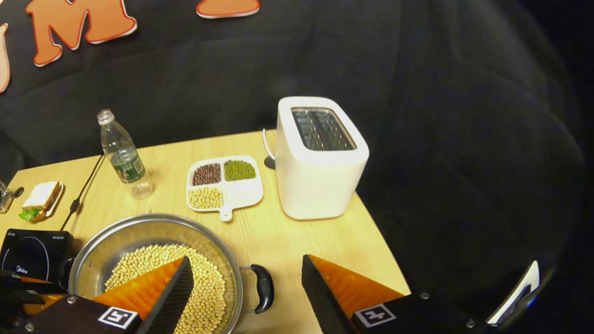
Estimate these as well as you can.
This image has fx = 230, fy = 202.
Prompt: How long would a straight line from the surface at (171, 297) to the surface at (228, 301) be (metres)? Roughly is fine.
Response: 0.24 metres

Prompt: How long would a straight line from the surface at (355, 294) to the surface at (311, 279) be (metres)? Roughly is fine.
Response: 0.04 metres

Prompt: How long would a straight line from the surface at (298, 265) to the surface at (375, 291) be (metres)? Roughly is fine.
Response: 0.30 metres

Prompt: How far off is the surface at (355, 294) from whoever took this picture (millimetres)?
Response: 95 millimetres

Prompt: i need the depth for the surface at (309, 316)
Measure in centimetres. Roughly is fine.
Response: 29 centimetres

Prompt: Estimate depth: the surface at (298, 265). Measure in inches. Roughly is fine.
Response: 14 inches

